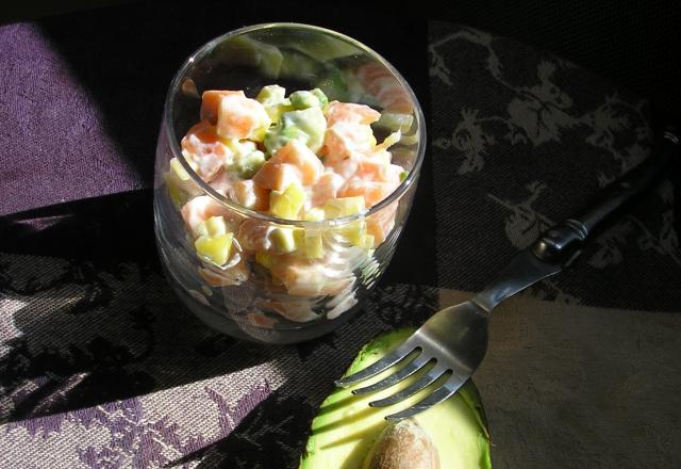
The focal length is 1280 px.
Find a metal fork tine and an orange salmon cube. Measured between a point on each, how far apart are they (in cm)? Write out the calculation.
Metal fork tine: pixel (379, 365), depth: about 41.8 cm
Orange salmon cube: pixel (300, 160), depth: about 39.9 cm
Offset across the image: about 7.0 cm
Depth offset = 41.8 - 39.9 = 1.9 cm
Total distance = sqrt(offset across the image^2 + depth offset^2) = sqrt(7.0^2 + 1.9^2) = 7.3 cm
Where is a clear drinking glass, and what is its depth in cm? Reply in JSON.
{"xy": [336, 244], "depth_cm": 39.5}
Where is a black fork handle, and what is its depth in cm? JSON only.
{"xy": [607, 204], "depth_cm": 47.6}
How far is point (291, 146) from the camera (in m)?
0.401
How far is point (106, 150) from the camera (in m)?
0.477
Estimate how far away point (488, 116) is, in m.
0.521
